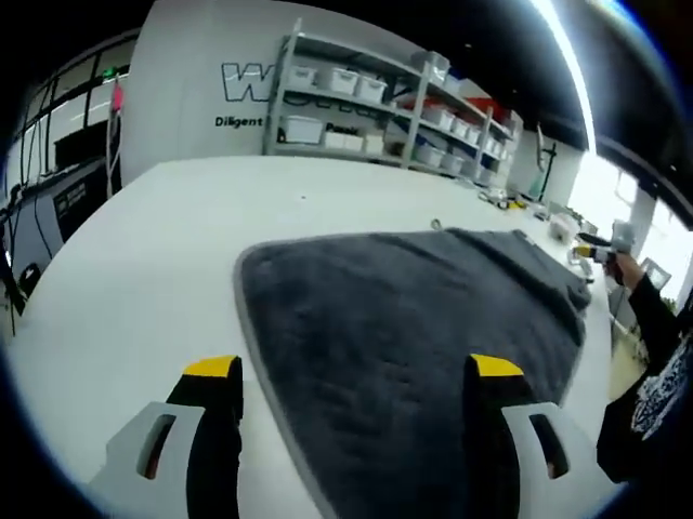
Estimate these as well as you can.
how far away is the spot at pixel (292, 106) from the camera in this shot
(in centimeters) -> 205 cm.
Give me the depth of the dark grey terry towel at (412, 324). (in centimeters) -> 19 cm.
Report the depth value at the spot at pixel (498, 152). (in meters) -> 3.27 m.
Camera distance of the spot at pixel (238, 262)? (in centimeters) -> 22 cm.
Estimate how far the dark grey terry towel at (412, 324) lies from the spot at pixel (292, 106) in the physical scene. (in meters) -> 2.63 m.
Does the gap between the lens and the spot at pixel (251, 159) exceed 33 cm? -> Yes.
